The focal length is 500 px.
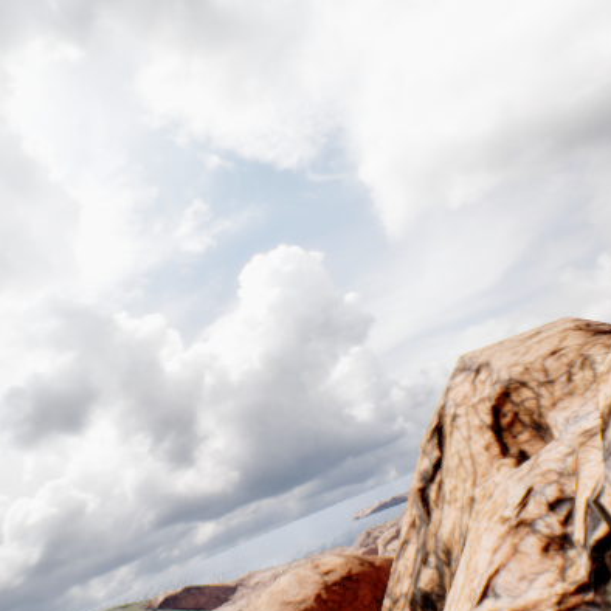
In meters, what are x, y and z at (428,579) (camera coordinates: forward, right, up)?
(17.81, 4.12, -9.61)

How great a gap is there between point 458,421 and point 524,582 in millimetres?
7616

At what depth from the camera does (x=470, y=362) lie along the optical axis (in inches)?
779

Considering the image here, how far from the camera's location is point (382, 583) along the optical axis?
83.2ft

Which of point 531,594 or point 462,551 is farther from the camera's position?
point 462,551

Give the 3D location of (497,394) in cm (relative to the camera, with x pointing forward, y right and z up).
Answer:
(1675, 596, -293)

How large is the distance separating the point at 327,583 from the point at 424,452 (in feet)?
33.0

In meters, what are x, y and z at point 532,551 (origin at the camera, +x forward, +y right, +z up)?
(11.40, 4.81, -5.39)

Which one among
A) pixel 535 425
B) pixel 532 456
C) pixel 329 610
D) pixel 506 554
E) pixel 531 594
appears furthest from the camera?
pixel 329 610

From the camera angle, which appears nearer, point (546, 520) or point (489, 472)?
point (546, 520)

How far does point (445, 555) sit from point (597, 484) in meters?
8.79

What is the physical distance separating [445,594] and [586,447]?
27.7 ft

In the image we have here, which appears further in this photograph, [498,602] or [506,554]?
[506,554]

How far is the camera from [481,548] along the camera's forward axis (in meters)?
12.7

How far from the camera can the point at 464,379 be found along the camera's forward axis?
19438 mm

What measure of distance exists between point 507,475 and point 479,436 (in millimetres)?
2293

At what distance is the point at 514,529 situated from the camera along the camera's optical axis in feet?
39.7

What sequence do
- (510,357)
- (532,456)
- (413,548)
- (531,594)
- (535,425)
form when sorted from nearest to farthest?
(531,594) → (532,456) → (535,425) → (510,357) → (413,548)

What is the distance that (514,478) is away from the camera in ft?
46.2

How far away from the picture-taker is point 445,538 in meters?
17.5

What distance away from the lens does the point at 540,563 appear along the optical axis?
11093 mm

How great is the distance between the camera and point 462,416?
59.1 feet

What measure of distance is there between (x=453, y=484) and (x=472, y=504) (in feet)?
5.84
